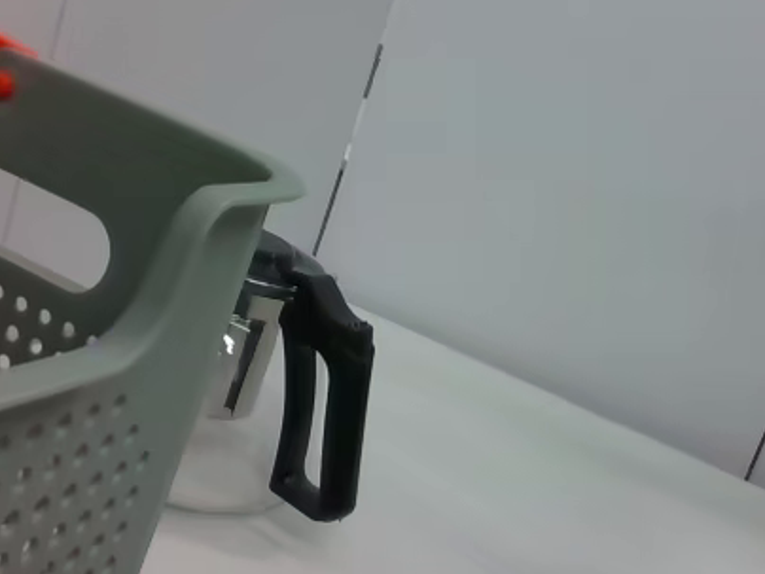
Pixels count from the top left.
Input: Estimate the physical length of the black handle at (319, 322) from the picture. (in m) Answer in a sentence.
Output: At its longest, the black handle at (319, 322) measures roughly 0.108 m.
